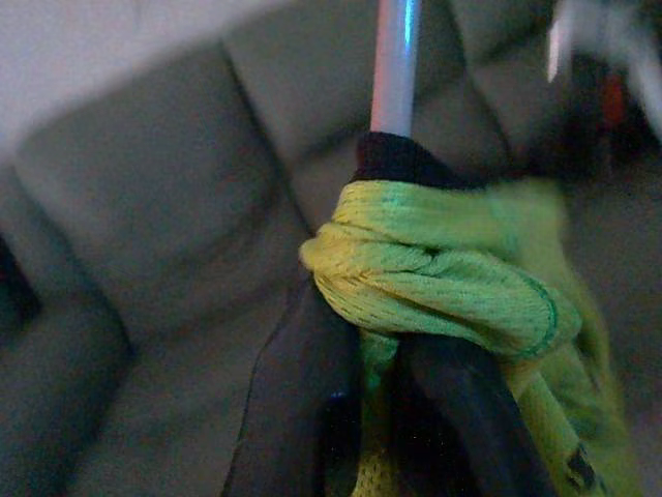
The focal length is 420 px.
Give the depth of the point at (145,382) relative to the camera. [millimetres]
about 860mm
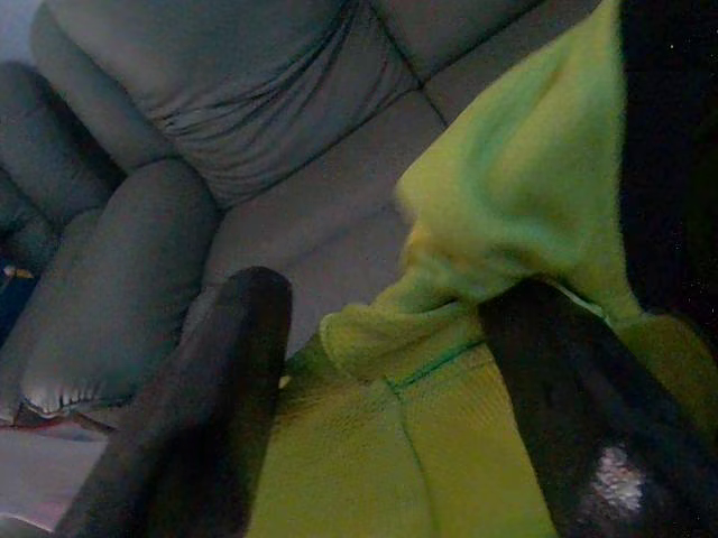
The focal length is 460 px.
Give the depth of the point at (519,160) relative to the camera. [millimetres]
about 70mm
